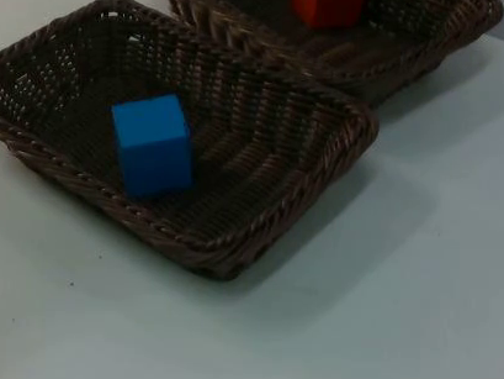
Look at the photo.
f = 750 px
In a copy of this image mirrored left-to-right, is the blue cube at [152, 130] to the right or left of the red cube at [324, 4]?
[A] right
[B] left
A
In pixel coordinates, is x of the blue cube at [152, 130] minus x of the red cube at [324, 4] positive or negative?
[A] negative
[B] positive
A
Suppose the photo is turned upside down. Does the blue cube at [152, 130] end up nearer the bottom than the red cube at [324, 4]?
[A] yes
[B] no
B
